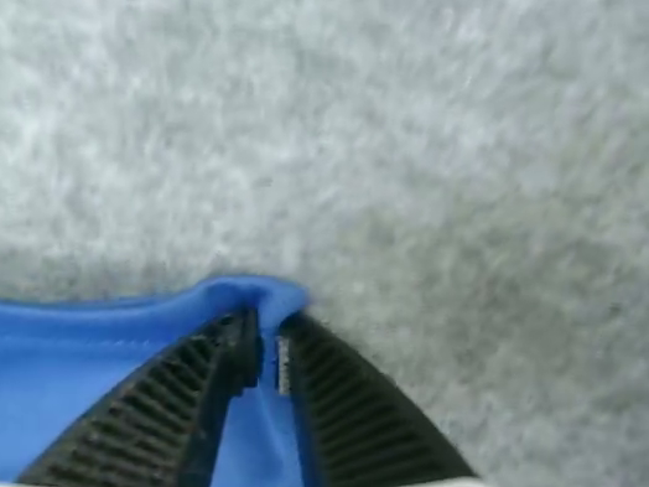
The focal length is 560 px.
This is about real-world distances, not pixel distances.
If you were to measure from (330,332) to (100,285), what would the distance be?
0.160 feet

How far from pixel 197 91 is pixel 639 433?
0.120 m

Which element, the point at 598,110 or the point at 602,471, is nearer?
the point at 598,110

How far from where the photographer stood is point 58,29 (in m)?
0.097

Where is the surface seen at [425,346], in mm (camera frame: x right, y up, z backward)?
(21, -22, -121)

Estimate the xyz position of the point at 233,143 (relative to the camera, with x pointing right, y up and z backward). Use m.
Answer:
(-0.017, 0.019, -0.104)

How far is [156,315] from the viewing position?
113mm

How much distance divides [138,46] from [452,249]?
0.229ft

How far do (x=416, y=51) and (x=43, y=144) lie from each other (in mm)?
71

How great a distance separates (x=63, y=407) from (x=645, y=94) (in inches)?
5.11

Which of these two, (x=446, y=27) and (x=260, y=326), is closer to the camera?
(x=446, y=27)

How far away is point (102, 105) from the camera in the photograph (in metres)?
0.102

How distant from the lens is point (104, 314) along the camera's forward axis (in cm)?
11.3

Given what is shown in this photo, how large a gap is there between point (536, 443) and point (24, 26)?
135 mm

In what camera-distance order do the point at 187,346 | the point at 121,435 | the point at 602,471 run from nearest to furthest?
the point at 121,435 < the point at 187,346 < the point at 602,471

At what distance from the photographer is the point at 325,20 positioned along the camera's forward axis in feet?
0.317

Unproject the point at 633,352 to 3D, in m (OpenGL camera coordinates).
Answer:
(0.064, -0.023, -0.122)

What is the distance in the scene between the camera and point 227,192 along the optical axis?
0.108m

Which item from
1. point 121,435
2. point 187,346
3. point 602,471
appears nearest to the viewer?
point 121,435

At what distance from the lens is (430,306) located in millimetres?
118

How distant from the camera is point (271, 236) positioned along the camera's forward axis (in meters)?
0.111

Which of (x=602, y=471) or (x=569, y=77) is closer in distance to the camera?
(x=569, y=77)

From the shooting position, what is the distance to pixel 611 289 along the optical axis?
116 mm
